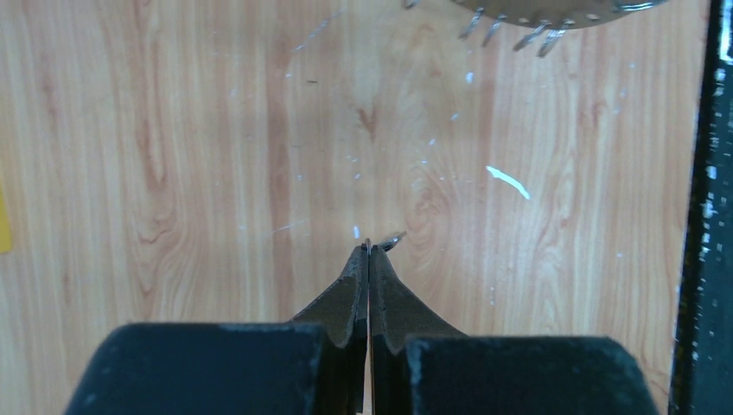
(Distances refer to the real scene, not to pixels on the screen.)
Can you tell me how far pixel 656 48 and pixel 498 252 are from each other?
15.6 centimetres

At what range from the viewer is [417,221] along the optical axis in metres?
0.254

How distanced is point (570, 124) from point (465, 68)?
0.075 metres

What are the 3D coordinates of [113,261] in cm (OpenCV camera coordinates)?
(-19.9, 3.9, 28.4)

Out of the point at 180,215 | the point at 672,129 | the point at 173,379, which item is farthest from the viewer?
the point at 180,215

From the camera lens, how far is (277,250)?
26.8 cm

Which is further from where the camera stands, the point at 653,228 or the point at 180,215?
the point at 180,215

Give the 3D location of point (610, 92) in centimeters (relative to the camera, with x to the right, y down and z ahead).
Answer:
(14.8, -7.4, 23.0)

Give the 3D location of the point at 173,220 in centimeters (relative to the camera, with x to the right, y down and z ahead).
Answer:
(-14.7, 0.7, 27.4)

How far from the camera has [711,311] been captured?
9.41 inches

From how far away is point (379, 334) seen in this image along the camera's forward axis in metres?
0.069

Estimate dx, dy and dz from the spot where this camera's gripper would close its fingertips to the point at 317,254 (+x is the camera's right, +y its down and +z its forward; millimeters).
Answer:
(-38, 13, 115)

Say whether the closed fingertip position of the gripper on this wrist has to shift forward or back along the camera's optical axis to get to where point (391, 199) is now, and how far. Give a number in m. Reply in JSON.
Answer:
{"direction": "forward", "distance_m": 0.105}

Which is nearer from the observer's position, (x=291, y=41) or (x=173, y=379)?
(x=173, y=379)

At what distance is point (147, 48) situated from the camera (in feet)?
0.856

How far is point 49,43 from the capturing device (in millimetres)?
269

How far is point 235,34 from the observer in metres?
0.253

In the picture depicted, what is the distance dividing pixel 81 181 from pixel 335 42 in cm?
21.7

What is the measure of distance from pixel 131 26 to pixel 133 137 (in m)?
0.078

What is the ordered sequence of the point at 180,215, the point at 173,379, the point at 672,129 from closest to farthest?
the point at 173,379, the point at 672,129, the point at 180,215

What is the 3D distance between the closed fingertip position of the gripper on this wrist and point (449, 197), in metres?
0.116

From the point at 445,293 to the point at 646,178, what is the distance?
14.7 cm

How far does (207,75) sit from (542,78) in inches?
8.81

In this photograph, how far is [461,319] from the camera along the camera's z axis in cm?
25.8

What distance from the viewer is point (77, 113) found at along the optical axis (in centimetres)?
27.3

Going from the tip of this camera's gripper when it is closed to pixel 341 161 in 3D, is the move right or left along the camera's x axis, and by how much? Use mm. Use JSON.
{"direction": "left", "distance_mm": 21}
